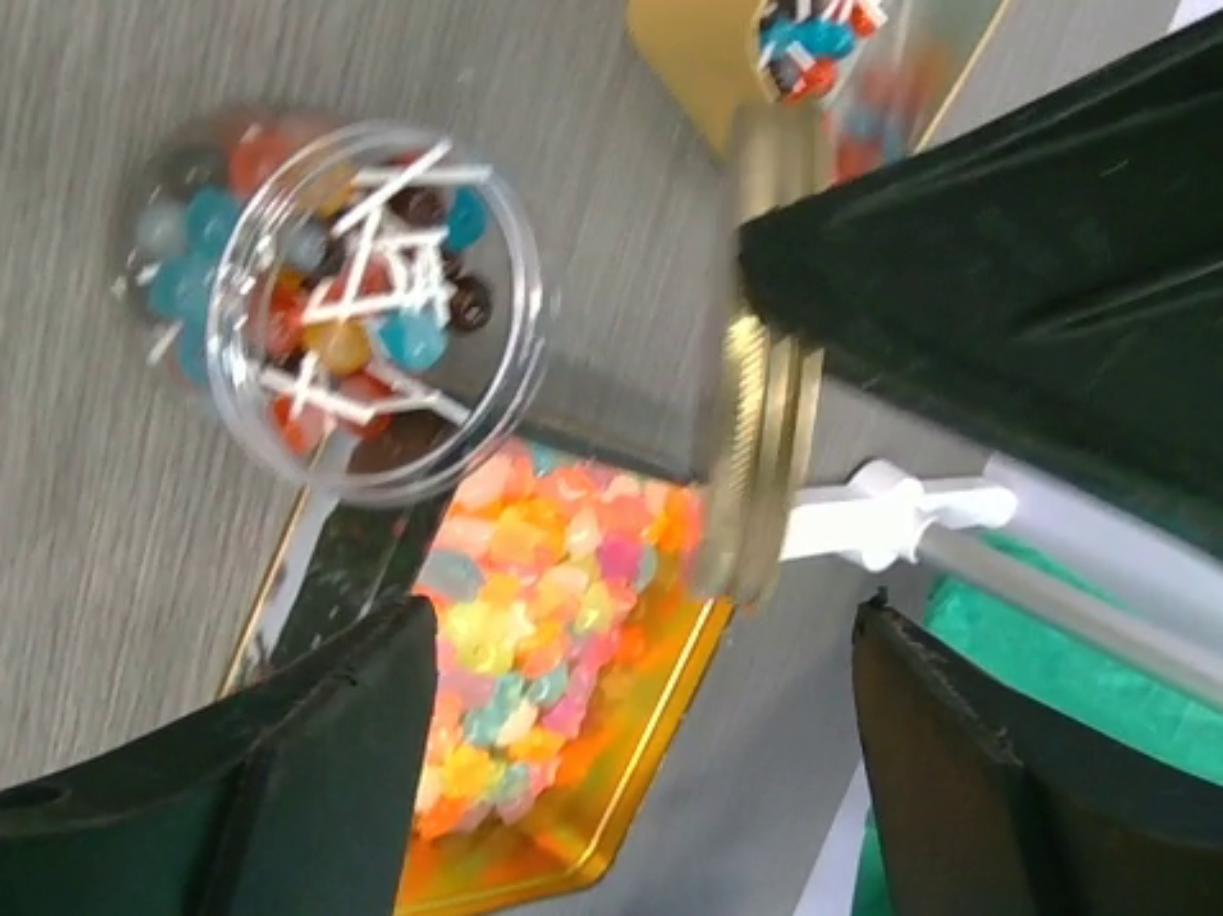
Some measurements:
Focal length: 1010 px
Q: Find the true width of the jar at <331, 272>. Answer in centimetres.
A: I'd say 10.2 cm.
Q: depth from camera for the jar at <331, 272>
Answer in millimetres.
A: About 211 mm.
